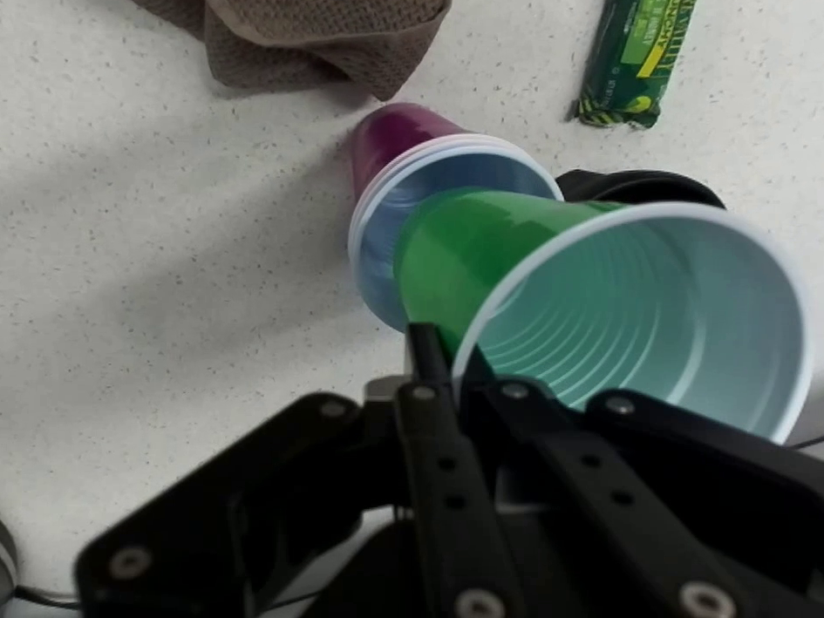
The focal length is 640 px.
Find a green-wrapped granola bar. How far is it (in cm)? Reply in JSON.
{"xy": [646, 17], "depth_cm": 33.0}
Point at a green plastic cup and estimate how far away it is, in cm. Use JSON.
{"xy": [611, 296], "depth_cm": 22.1}
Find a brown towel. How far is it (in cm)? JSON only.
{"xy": [289, 39], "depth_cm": 28.4}
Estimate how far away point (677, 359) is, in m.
0.202
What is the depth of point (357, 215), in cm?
25.8
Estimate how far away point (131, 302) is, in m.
0.422
